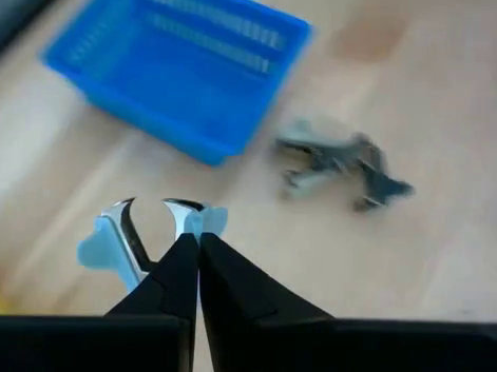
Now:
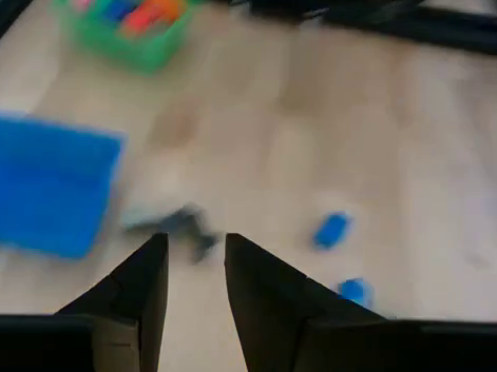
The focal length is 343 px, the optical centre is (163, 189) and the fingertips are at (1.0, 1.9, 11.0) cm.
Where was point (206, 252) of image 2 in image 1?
[388, 199]
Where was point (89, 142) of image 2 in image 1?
[265, 25]
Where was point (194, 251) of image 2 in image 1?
[363, 196]
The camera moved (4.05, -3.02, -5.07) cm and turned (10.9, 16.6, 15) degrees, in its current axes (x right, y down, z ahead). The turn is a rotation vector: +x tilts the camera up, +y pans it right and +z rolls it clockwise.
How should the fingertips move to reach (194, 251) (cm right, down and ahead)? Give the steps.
Match in image 1: (363, 196)
Lens distortion: small
Corrected for the turn = (363, 196) rotated by (-10.9, -16.6, -15) degrees = (252, 222)
Parallax in x = 252 - 194 = 58 px
Pixels from centre = 252 - 163 = 89 px
Depth = (focal length × move right - pixels from centre × move ahead) / parallax = (343 × 4.05 - 89 × (-5.07)) / 58 = (1389.15 - (-451.23)) / 58 = 1840.38 / 58 = 31.7 cm
Right of the camera = (x - centre x) × depth / focal length = (194 - 163) × 31.7 / 343 = 2.9 cm
Down from the camera = (y - centre y) × depth / focal length = (251 - 189) × 31.7 / 343 = 5.7 cm
From the fingertips = (right, down, depth) - fingertips = (2.9, 5.7, 31.7) - (1.0, 1.9, 11.0) = (1.9, 3.8, 20.7) cm
Is that point where the fingertips would close? no
